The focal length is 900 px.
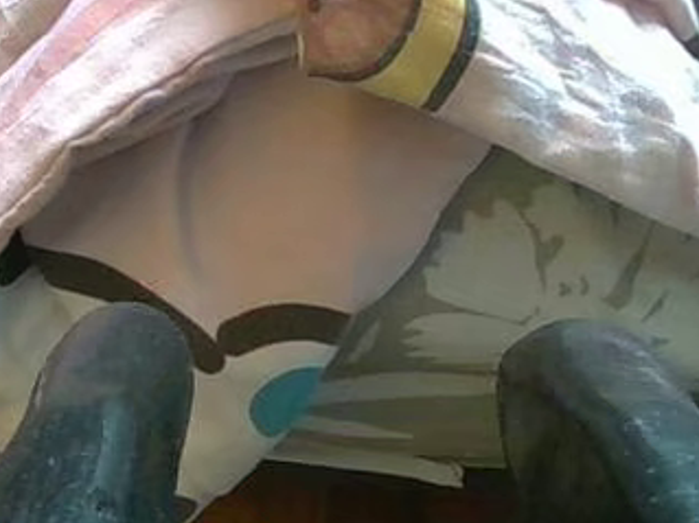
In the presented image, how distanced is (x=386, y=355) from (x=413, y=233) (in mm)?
63

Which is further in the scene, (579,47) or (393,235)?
(393,235)

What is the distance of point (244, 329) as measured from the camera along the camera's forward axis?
8.89 inches

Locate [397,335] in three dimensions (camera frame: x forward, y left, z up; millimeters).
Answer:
(271, -14, -23)

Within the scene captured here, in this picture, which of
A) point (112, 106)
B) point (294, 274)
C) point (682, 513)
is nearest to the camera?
point (682, 513)

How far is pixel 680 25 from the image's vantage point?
8.44 inches

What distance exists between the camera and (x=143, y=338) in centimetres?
9.1

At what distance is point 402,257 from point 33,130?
0.097 m

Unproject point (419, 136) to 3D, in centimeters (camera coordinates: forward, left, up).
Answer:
(21.4, -1.6, 2.9)

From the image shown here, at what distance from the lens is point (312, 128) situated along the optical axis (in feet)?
0.692

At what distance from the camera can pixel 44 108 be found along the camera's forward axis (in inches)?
7.70

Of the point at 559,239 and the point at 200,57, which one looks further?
the point at 559,239

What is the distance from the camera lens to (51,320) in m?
0.221

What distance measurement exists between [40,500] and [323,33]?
0.459 ft

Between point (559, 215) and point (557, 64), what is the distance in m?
0.056

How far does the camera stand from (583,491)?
0.076 metres

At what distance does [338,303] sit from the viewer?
0.231 meters

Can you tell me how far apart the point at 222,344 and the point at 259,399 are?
19 mm

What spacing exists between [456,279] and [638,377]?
175 mm

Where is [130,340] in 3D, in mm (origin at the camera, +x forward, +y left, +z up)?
(89, 23, -8)

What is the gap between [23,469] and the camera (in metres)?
0.063

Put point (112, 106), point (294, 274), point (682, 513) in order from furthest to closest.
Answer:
point (294, 274) → point (112, 106) → point (682, 513)

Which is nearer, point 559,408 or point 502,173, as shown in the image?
point 559,408
